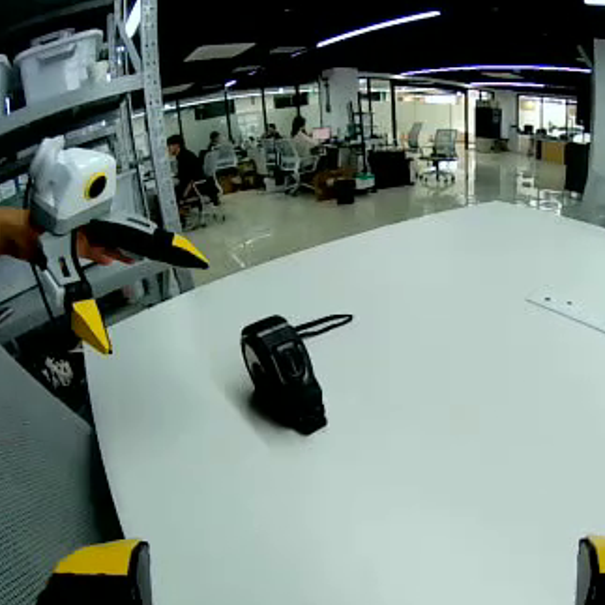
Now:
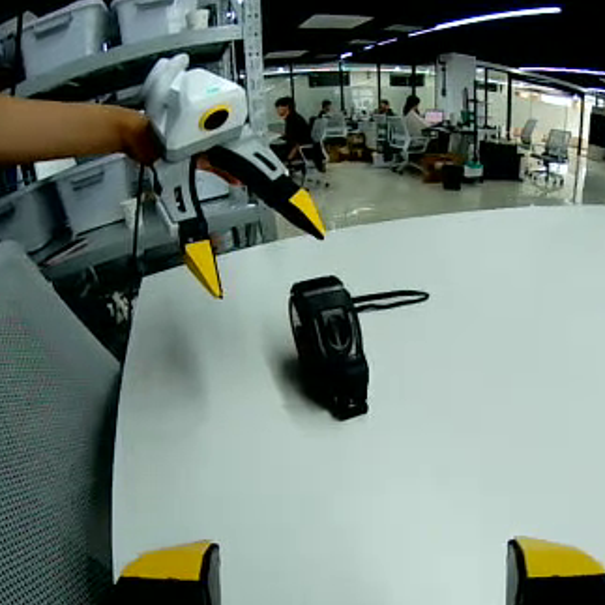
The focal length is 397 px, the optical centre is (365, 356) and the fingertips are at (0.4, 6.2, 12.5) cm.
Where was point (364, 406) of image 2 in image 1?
[323, 420]
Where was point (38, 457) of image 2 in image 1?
[47, 525]
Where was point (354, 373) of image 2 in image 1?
[310, 395]
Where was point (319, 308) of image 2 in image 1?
[273, 344]
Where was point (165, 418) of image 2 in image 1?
[151, 463]
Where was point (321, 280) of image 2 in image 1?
[267, 320]
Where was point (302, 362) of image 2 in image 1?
[258, 391]
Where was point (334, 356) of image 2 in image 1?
[292, 383]
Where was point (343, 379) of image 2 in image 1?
[302, 401]
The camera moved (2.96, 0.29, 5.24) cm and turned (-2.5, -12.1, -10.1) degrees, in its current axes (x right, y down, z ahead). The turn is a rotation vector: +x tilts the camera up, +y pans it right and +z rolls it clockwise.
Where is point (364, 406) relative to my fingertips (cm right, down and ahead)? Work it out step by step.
In image 1: (323, 420)
Lens distortion: small
Without the rotation = (323, 420) rotated by (2.5, 12.1, 10.1) degrees = (398, 401)
Shift in x = 398 - 364 = 34 px
Pixels from centre = 398 - 365 = 33 px
Depth = (focal length * move right - pixels from centre * move ahead) / shift = (397 * 2.96 - 33 * 5.24) / 34 = (1175.12 - 172.92) / 34 = 1002.2 / 34 = 29.5 cm
Right of the camera = (x - centre x) * depth / focal length = (364 - 365) * 29.5 / 397 = -0.1 cm
Down from the camera = (y - centre y) * depth / focal length = (406 - 356) * 29.5 / 397 = 3.7 cm
From the fingertips = (right, down, depth) - fingertips = (-0.1, 3.7, 29.5) - (0.4, 6.2, 12.5) = (-0.5, -2.5, 17.0) cm
Would closing now pinch that exact spot? no
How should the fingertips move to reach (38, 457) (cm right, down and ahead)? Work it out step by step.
In image 1: (47, 525)
Lens distortion: large, but it has little effect on this depth
Without the rotation = (47, 525) rotated by (2.5, 12.1, 10.1) degrees = (150, 441)
Shift in x = 150 - 38 = 112 px
Pixels from centre = 150 - 365 = -215 px
Depth = (focal length * move right - pixels from centre * move ahead) / shift = (397 * 2.96 - (-215) * 5.24) / 112 = (1175.12 - (-1126.6)) / 112 = 2301.72 / 112 = 20.6 cm
Right of the camera: about -23.5 cm
Down from the camera: about 7.3 cm
From the fingertips = (right, down, depth) - fingertips = (-23.5, 7.3, 20.6) - (0.4, 6.2, 12.5) = (-23.9, 1.1, 8.1) cm
Would closing now pinch that exact spot? no
